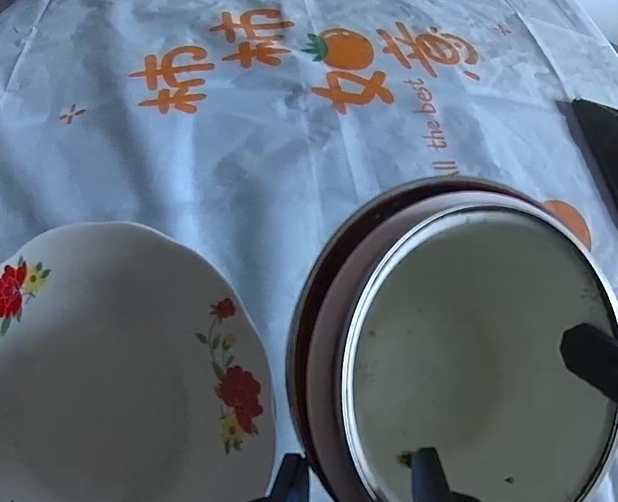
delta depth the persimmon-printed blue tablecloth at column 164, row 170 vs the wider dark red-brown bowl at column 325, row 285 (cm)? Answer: Something like 14.2cm.
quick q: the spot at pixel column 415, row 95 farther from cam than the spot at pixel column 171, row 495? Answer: yes
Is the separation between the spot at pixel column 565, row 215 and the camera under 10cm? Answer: no
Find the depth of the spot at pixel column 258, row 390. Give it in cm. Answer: 17.0cm from the camera.
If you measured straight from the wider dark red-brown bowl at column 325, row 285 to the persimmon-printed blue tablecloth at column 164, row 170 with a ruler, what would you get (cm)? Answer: It's about 18.3cm.
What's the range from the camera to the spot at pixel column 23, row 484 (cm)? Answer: It's 15.7cm away.
